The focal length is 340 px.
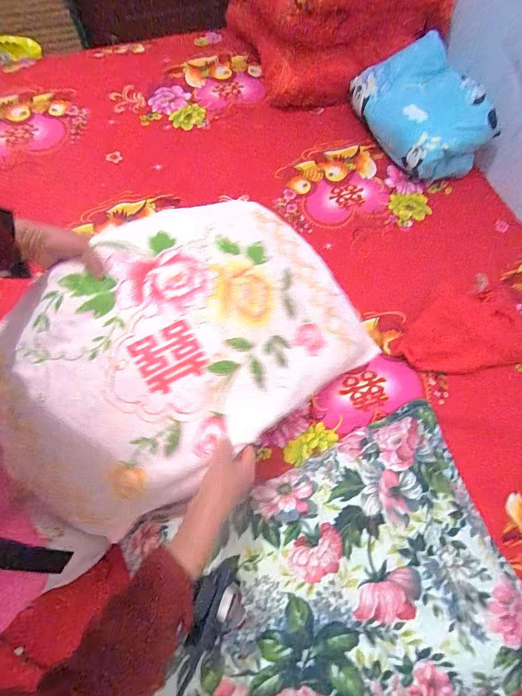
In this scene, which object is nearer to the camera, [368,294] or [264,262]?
[264,262]

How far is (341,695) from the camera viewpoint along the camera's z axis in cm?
43.5

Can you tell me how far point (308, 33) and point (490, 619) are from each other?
131.5 centimetres

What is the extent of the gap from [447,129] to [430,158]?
0.350ft

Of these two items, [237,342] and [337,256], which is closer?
[237,342]

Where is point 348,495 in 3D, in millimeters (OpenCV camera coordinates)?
(146, 246, 559)

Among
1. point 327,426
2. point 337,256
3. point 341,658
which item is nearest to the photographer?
point 341,658

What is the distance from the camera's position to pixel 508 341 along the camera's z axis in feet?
2.389

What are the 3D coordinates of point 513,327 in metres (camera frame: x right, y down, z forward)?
(0.558, -0.046, 0.745)

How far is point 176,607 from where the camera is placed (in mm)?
328

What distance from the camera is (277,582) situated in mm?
502

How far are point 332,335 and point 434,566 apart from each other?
0.403 metres

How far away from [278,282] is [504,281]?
579mm

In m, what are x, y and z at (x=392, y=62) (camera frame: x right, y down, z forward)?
(0.340, -0.741, 0.873)

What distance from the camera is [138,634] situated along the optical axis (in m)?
0.310

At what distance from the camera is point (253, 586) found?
0.497 meters

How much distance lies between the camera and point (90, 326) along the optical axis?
0.479 meters

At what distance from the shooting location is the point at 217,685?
0.436 m

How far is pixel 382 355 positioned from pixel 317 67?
2.940 feet

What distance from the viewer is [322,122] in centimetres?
104.1

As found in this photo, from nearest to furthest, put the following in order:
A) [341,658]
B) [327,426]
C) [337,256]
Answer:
1. [341,658]
2. [327,426]
3. [337,256]

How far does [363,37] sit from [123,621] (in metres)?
1.368
